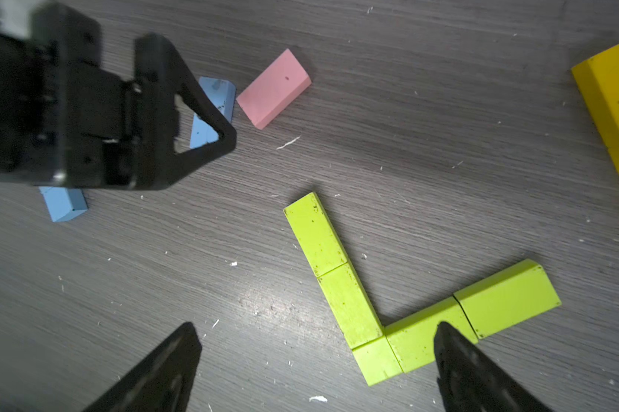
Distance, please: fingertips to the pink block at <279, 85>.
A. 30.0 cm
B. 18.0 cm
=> B
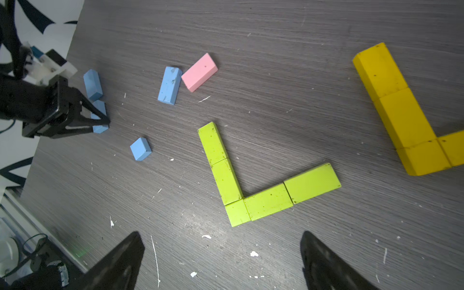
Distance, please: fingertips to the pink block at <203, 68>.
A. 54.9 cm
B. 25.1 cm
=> B
